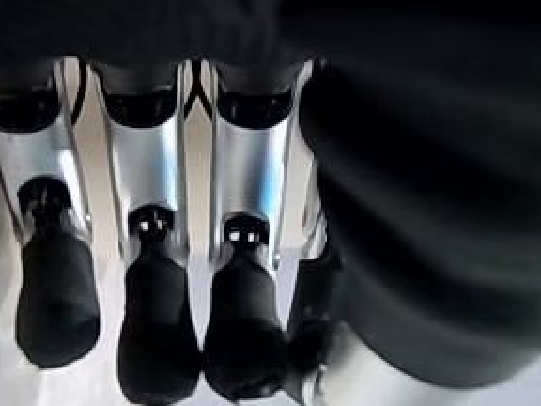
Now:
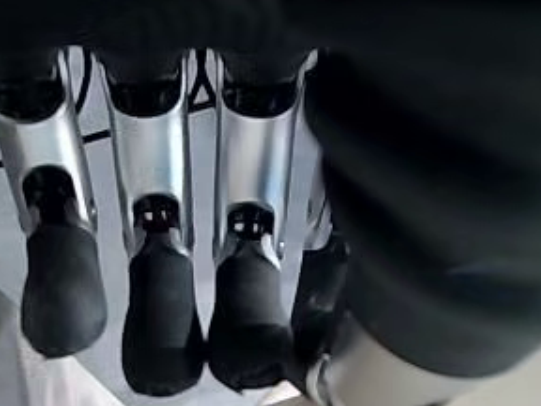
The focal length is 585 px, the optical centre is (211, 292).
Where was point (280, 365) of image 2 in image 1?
on the gripper
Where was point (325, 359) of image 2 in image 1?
on the gripper
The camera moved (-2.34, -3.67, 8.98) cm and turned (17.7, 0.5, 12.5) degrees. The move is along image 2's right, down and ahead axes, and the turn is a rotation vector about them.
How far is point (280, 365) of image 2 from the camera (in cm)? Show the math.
In image 1: it moves with the camera, so can't triangulate
Depth ≈ 10.6 cm
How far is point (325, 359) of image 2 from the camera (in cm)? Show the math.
In image 1: it moves with the camera, so can't triangulate
Depth ≈ 9.8 cm
